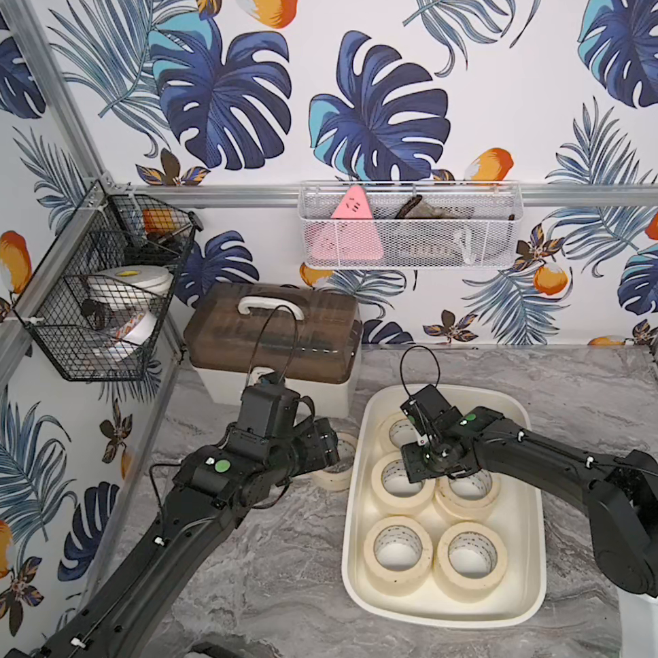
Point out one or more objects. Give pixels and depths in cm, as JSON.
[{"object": "black wire basket", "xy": [99, 311], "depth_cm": 95.8}, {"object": "pink triangular item", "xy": [351, 236], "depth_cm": 88.6}, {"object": "white item in basket", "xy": [135, 295], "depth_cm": 81.9}]
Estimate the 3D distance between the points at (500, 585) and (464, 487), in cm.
21.2
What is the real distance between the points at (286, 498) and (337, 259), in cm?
46.3
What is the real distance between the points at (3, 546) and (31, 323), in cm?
32.0
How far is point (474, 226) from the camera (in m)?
0.953
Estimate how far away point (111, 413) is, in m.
1.016
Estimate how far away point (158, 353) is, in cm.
120.6
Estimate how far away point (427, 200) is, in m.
0.939
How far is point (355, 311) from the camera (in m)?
1.029
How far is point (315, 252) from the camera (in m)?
0.918
